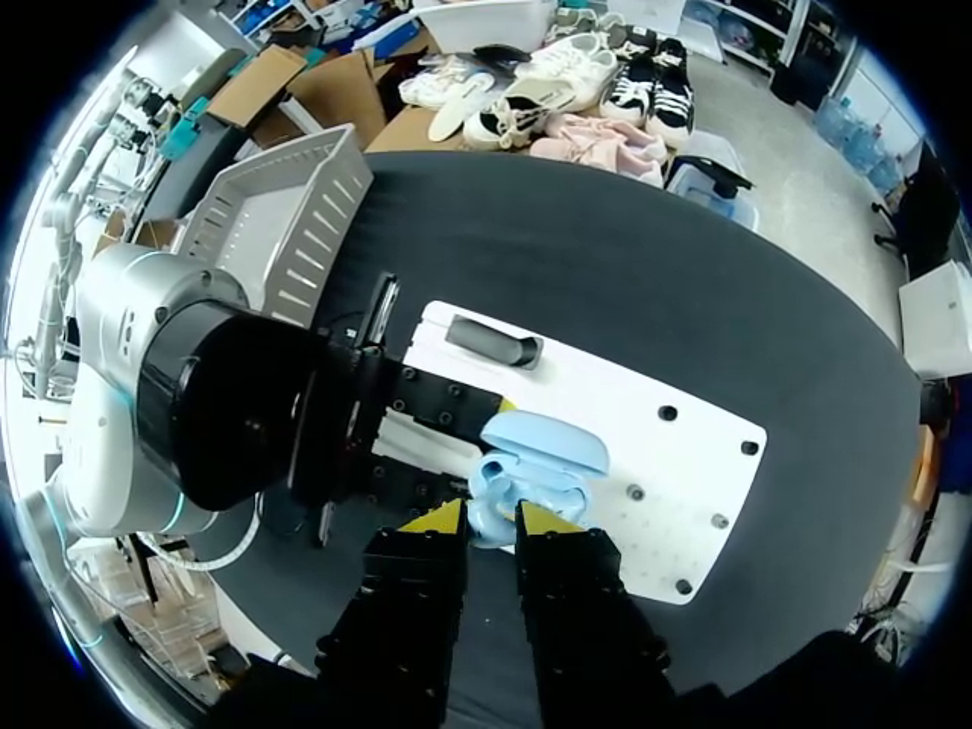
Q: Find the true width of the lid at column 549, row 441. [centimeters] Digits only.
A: 1.6
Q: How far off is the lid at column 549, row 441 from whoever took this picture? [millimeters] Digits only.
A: 107
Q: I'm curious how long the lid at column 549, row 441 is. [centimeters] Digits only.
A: 4.5
